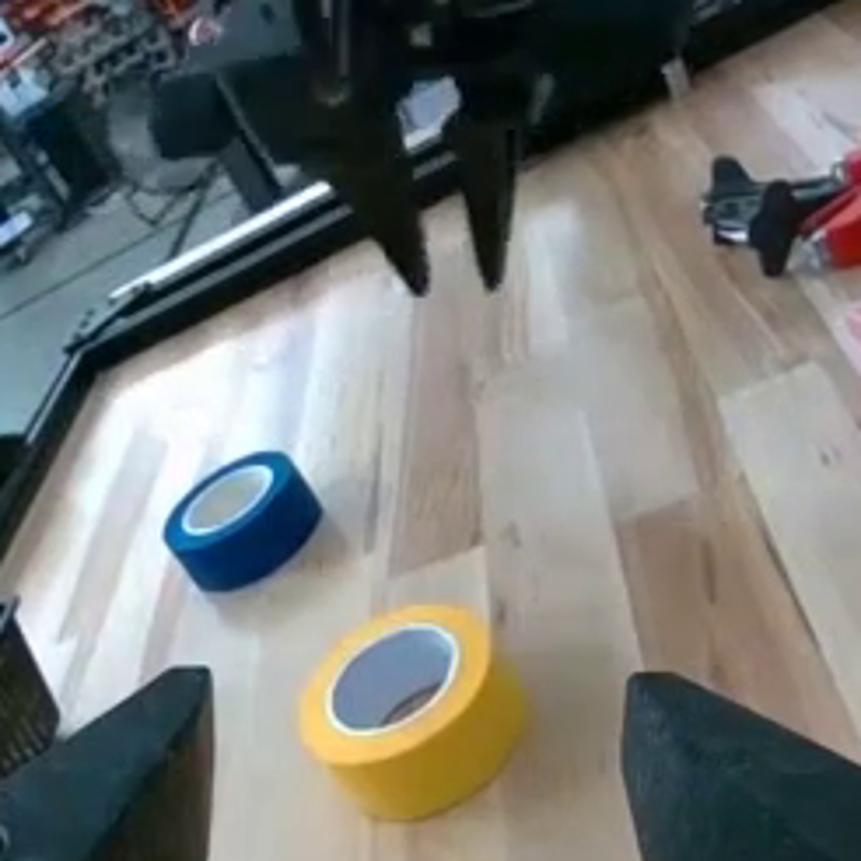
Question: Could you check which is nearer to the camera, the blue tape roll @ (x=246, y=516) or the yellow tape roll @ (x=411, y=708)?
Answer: The yellow tape roll sits closer.

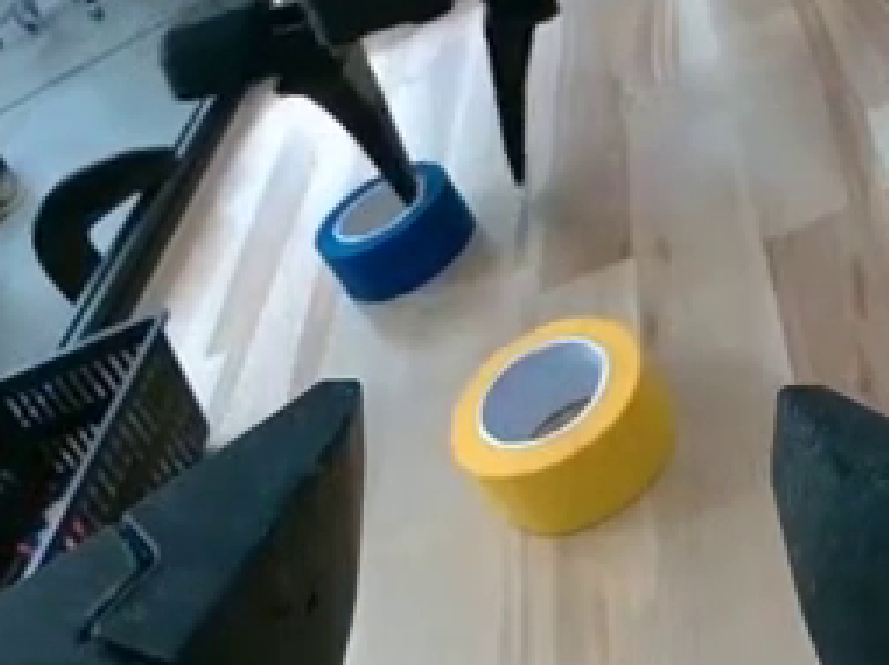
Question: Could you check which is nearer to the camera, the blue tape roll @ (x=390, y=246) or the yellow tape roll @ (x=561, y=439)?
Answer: The yellow tape roll sits closer.

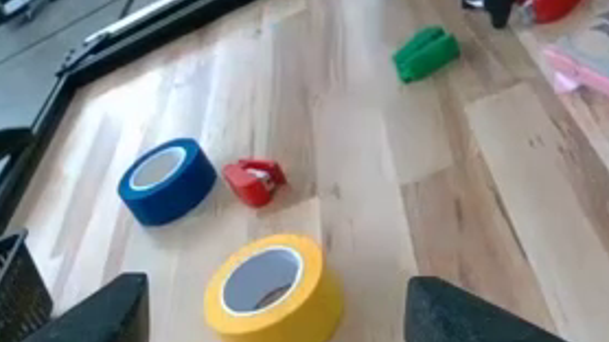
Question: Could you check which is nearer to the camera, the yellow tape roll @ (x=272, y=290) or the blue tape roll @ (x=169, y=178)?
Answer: The yellow tape roll sits closer.

